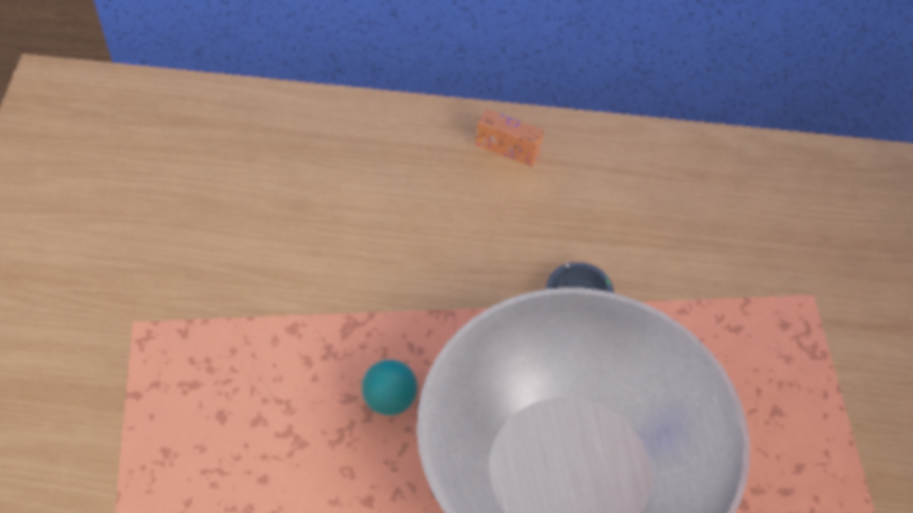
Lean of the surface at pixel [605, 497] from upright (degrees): 90 degrees
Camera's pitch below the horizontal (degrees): 56 degrees
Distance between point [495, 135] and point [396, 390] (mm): 251 mm
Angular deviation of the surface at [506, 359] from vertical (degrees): 38 degrees
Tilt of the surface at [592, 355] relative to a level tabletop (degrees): 50 degrees
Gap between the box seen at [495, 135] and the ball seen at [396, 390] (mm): 220 mm
